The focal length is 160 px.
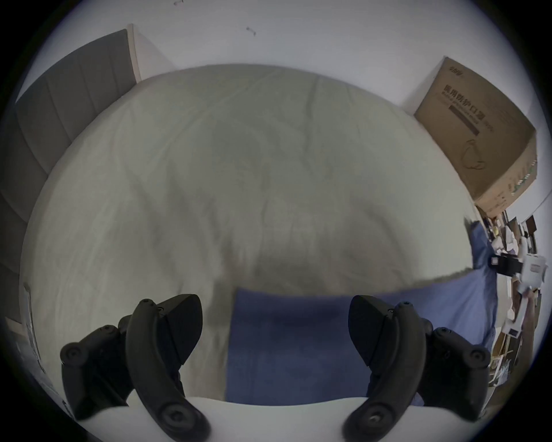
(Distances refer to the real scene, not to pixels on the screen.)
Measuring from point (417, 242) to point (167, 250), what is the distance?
274mm

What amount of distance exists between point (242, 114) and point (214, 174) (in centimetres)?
13.6

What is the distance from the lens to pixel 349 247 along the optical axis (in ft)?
0.46

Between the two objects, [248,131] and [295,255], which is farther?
[248,131]

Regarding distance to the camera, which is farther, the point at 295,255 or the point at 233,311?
the point at 295,255

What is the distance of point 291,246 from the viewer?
13.3 centimetres

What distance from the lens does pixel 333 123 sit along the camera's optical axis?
0.812ft

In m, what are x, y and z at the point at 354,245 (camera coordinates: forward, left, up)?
(0.141, -0.074, -0.023)

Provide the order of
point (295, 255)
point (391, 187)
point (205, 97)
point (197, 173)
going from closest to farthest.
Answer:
point (295, 255) → point (197, 173) → point (391, 187) → point (205, 97)

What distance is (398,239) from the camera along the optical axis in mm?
153

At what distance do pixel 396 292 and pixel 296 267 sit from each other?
10.9 cm

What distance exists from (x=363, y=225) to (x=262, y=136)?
0.534 feet

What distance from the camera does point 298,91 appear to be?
1.021 feet

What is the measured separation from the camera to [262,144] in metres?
0.19

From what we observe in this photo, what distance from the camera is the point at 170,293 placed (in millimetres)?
101

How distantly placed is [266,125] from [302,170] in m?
0.10

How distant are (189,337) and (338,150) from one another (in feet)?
0.83

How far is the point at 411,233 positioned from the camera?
0.16 metres

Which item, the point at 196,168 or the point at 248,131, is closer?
the point at 196,168

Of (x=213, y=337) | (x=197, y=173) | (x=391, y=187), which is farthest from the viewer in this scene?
(x=391, y=187)

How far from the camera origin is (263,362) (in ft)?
0.29

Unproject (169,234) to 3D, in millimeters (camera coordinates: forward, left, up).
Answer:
(121, 92, -11)

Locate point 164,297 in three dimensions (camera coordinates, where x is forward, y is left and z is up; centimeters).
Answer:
(9.8, 8.6, -5.8)
